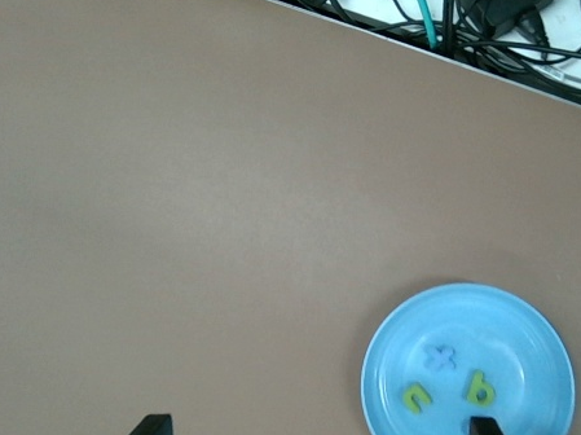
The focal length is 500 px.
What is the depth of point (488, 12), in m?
0.501
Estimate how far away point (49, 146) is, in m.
0.566
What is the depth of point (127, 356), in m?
0.542
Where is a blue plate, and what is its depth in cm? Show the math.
Pixel: (461, 352)
Opposite edges: (365, 416), (567, 356)
Apparent span = sqrt((567 - 365)^2 + (416 - 356)^2) = 211 px
True span: about 20.0 cm
Distance = focal length * true span / apparent span = 500 * 20.0 / 211 = 47.4 cm
